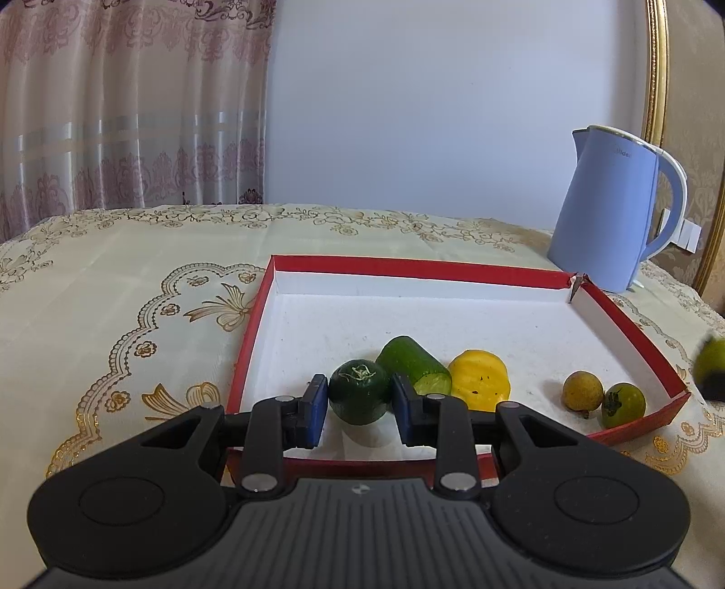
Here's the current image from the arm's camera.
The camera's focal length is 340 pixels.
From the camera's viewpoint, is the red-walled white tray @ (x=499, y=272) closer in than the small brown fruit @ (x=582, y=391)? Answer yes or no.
no
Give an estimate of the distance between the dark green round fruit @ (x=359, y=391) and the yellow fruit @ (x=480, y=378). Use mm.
Around 83 millimeters.
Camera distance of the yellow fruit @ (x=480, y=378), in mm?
Around 185 millimeters.
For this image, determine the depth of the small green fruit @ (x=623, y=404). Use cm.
Approximately 16.1 centimeters.
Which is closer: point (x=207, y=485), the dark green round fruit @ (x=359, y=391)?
Point (x=207, y=485) is closest.
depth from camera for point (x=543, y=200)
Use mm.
I'd estimate 953 millimeters.
